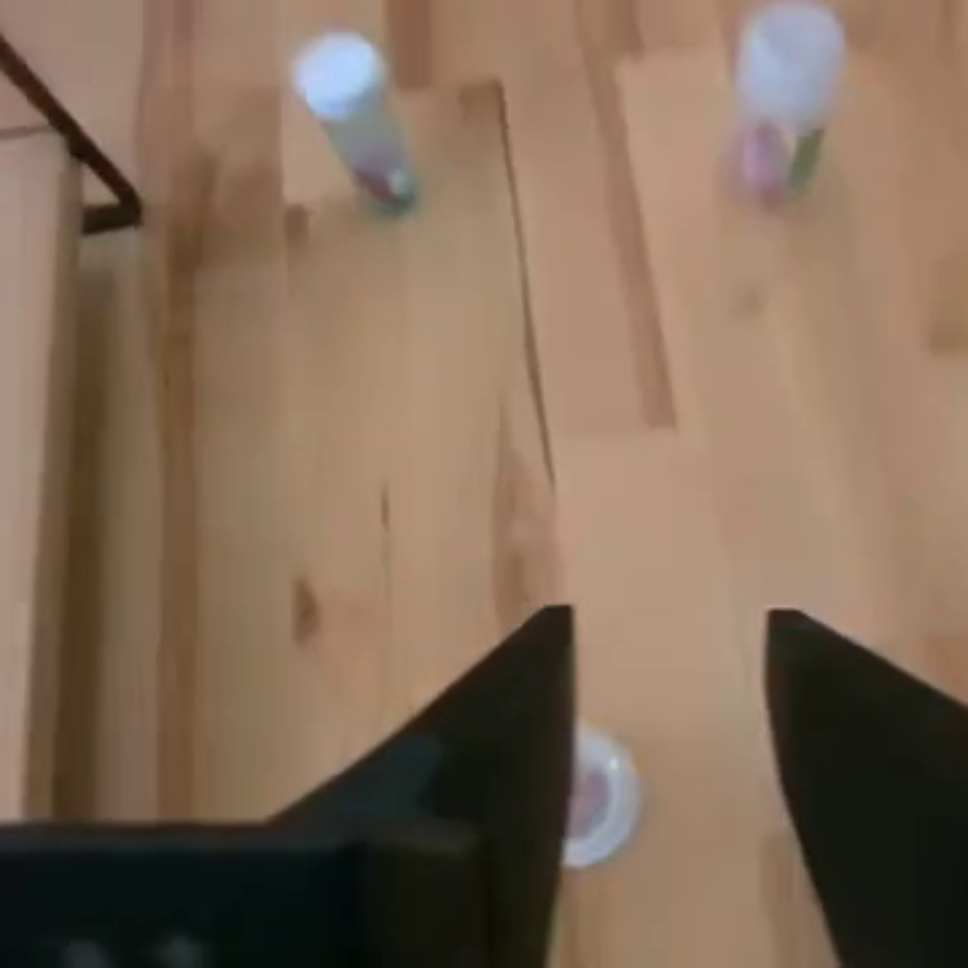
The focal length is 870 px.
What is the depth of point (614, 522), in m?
0.283
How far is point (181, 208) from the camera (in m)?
0.327
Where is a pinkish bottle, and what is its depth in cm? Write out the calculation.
Location: (598, 802)
Edges: (597, 862), (612, 737)
Size in the image = √((612 − 597)² + (862 − 737)²) = 126 px
Real size ≈ 3.6 cm
Distance from the camera = focal length × real size ÷ size in the image = 870 × 3.6 ÷ 126 = 24.9 cm
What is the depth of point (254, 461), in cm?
29.5
